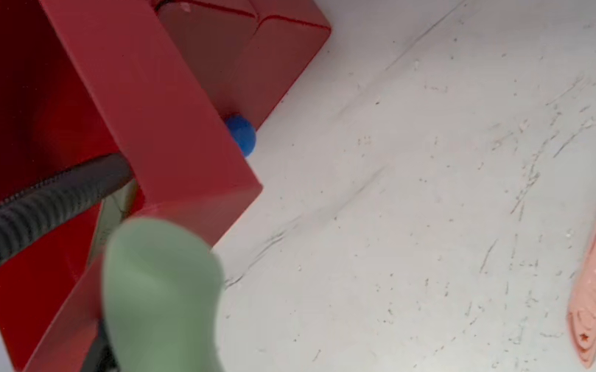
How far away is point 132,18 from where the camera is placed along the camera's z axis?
21.8 centimetres

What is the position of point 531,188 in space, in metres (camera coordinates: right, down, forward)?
(0.125, 0.003, 0.290)

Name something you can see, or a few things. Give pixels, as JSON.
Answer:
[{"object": "blue ball knob", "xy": [239, 136]}]

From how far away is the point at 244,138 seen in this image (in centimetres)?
36.8

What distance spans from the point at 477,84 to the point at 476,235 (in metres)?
0.082

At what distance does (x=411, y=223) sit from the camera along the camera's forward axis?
33.6cm

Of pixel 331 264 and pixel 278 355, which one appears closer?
pixel 331 264

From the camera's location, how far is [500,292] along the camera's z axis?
304mm

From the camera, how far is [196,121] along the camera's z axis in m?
0.203

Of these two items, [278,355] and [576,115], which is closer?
[576,115]

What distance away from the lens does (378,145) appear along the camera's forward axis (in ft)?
1.138

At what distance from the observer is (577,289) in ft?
0.908

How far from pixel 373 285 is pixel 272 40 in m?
0.170

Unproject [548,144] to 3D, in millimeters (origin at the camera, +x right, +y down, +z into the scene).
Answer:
(130, -19, 284)

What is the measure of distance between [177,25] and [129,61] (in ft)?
0.205

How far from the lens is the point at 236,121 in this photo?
0.365 m

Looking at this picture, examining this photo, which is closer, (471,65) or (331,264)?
(471,65)

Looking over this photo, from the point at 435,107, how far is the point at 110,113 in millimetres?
209
